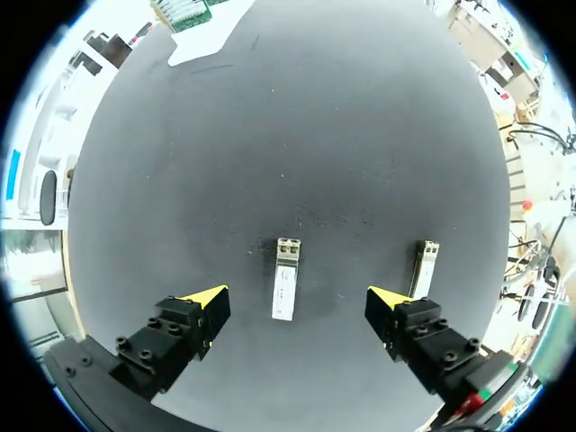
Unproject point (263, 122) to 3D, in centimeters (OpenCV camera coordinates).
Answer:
(-2.5, -7.3, 12.7)

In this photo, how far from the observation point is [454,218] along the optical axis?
11.5 centimetres

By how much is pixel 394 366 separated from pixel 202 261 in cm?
18.0

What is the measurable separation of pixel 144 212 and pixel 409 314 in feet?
0.66

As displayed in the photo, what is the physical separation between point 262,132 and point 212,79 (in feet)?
0.31

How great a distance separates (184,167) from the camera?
0.423 feet

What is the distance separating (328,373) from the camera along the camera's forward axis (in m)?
0.11

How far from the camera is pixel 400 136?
0.12 m

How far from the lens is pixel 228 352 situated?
11.7cm

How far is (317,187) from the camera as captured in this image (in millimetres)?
122

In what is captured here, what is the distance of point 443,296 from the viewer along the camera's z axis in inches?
4.38

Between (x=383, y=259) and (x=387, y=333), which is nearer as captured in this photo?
(x=387, y=333)

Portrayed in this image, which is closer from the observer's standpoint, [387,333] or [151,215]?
[387,333]

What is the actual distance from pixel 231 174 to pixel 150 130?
0.12 metres

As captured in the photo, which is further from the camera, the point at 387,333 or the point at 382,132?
the point at 382,132

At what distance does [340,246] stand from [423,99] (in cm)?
16.0

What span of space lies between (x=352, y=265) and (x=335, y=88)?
138 mm

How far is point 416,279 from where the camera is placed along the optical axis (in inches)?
4.47

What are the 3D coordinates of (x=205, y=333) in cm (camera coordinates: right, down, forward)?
(-4.1, 5.2, 6.8)

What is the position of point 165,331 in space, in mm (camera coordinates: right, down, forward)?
(-49, 42, 49)

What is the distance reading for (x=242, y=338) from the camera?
0.387ft
